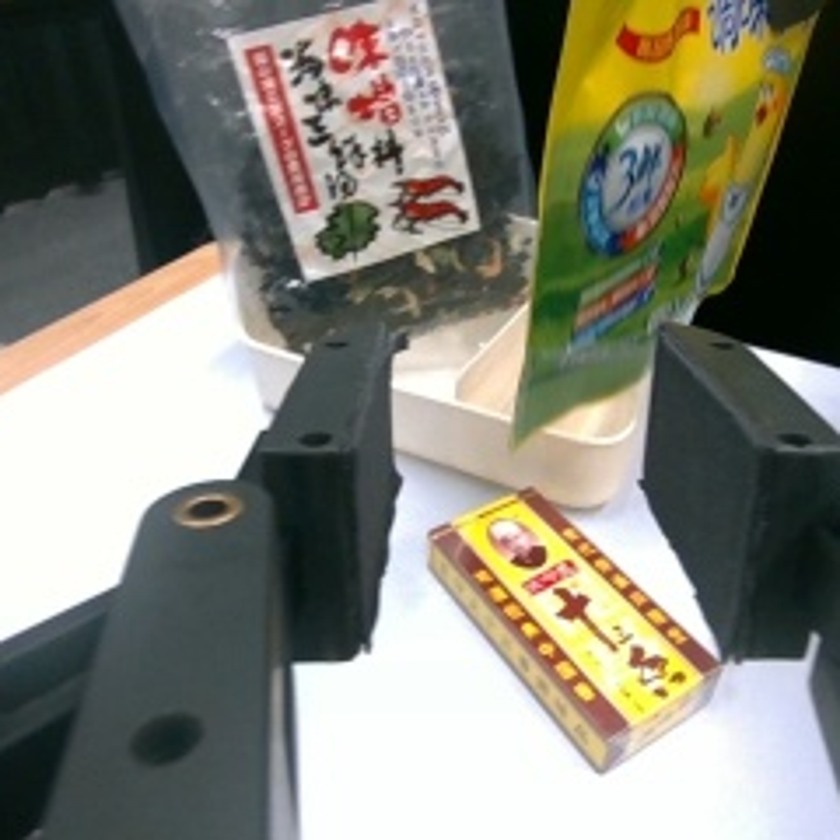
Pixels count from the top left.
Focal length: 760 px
Please, the length of the box @ [572, 624] in cm? 12.2 cm
How wide does the hand have to open to take the box @ [572, 624] in cm? 6.4 cm
Let me know the depth of the box @ [572, 624]. In cm, please. 29.9 cm
